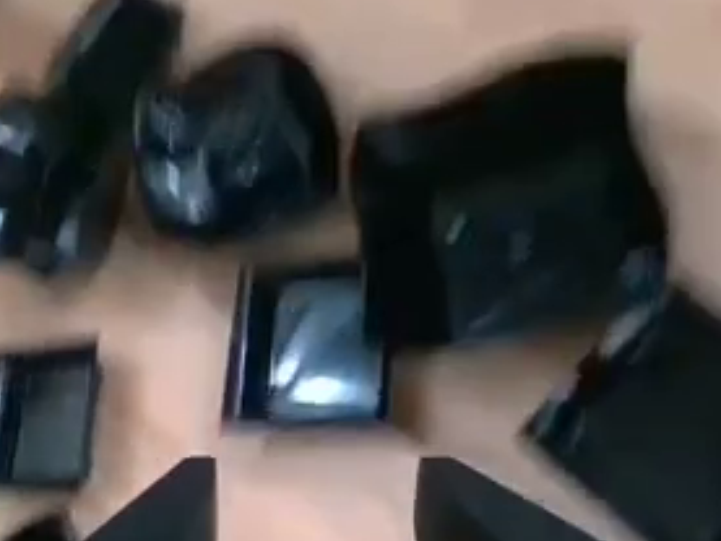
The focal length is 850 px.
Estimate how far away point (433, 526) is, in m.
0.096
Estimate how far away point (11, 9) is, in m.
0.472
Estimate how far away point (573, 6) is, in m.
0.290
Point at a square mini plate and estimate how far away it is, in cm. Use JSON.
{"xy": [37, 409], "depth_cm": 35.5}
